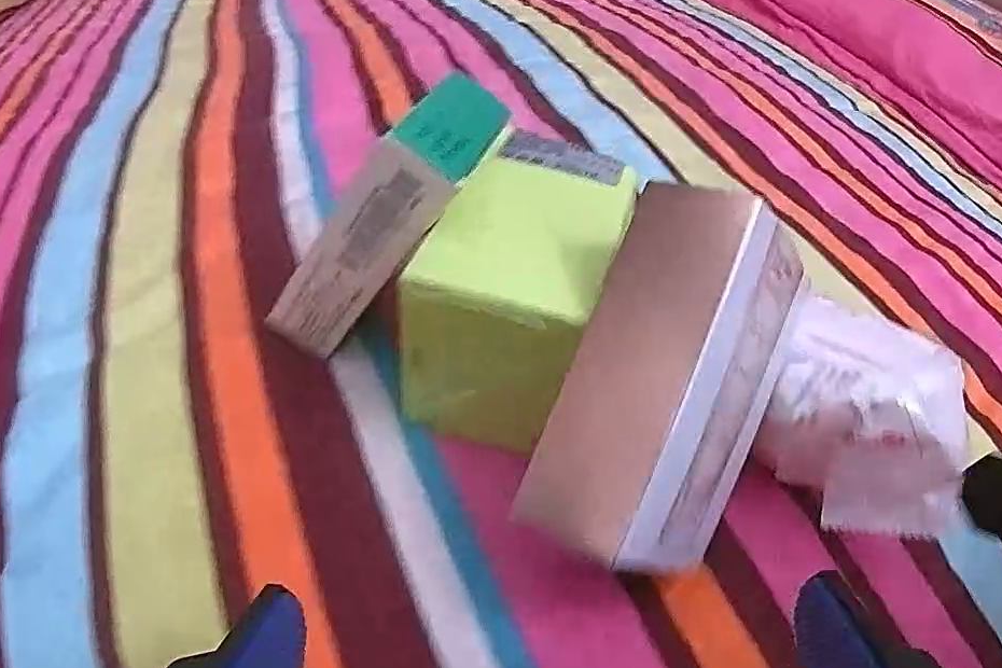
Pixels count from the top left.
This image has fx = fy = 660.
lens-to-striped bed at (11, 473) distance	0.158 m
lens-to-lime-green box distance	0.156 m
lens-to-crumpled white plastic bag distance	0.158 m
true width of the lime-green box	0.047 m
